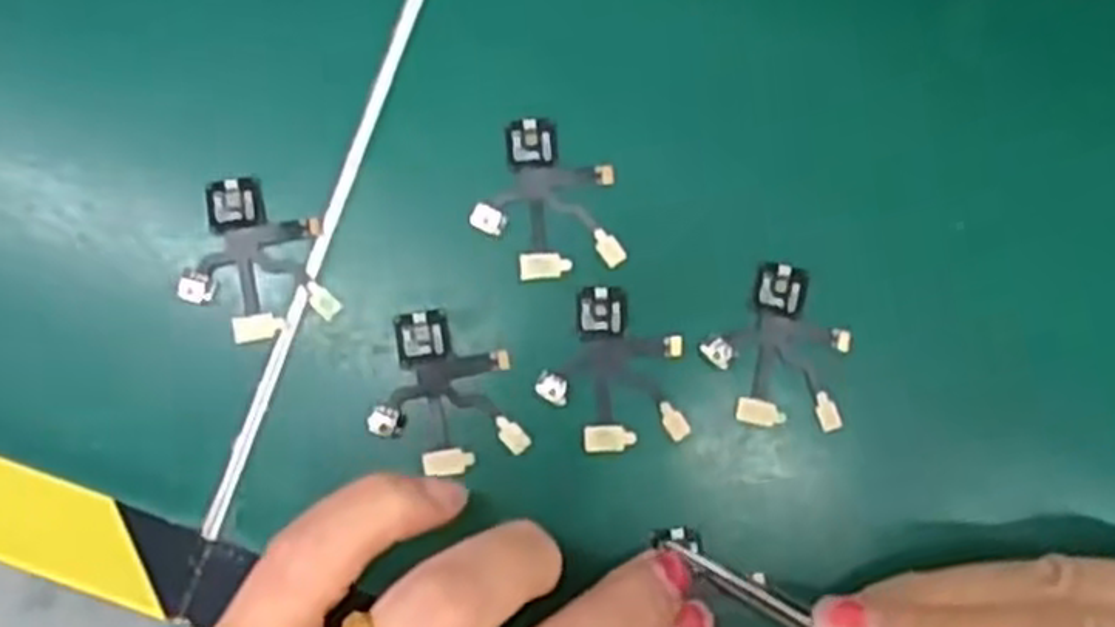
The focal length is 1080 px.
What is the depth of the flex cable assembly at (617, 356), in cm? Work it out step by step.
Edge pixels: (613, 286), (613, 453)
Actual size: about 3.6 cm
Size in pixels = 453 - 286 = 167 px
Distance from the camera = focal length * actual size / size in pixels = 1080 * 3.6 / 167 = 23.3 cm
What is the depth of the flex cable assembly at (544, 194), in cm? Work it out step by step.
Edge pixels: (543, 117), (543, 279)
Actual size: about 3.6 cm
Size in pixels = 279 - 117 = 162 px
Distance from the camera = focal length * actual size / size in pixels = 1080 * 3.6 / 162 = 24.0 cm
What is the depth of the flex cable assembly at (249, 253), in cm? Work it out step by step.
Edge pixels: (252, 176), (252, 343)
Actual size: about 3.6 cm
Size in pixels = 343 - 176 = 167 px
Distance from the camera = focal length * actual size / size in pixels = 1080 * 3.6 / 167 = 23.3 cm
